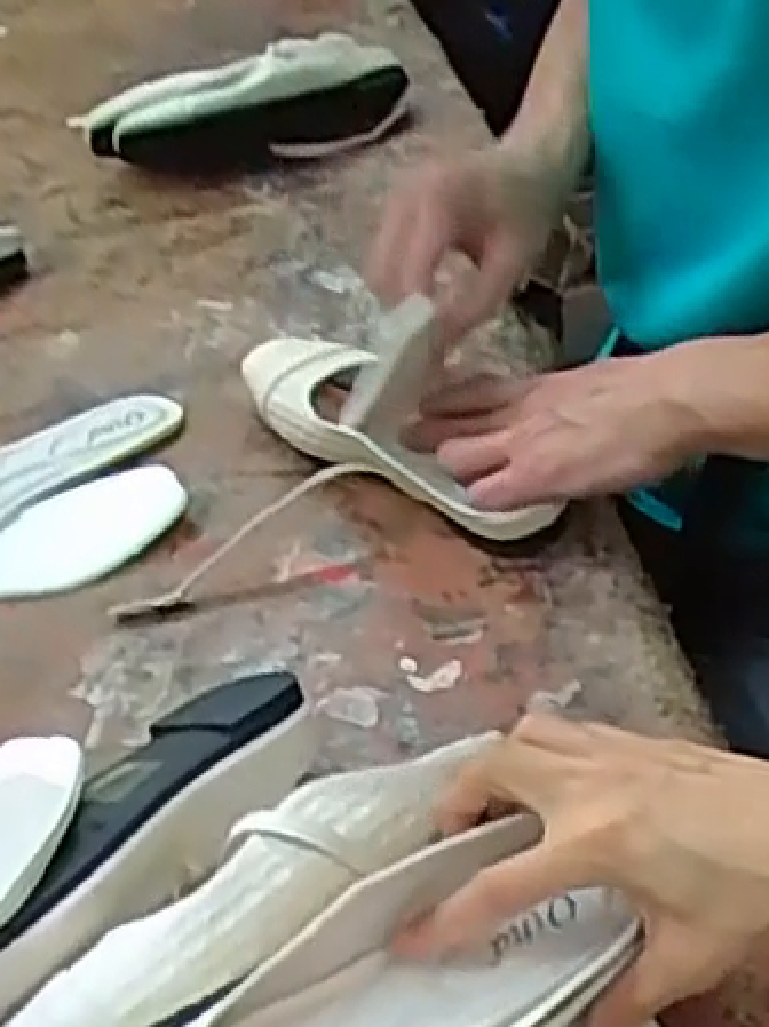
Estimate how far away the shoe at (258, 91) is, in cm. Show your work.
Opposite edges: (76, 129), (404, 68)
Physical size across the line of sight: about 26.6 cm
Size in pixels = sqrt((404 - 76)^2 + (129 - 68)^2) = 334 px
Focal length: about 1400 px
Depth = focal length * physical size / size in pixels = 1400 * 26.6 / 334 = 111.5 cm
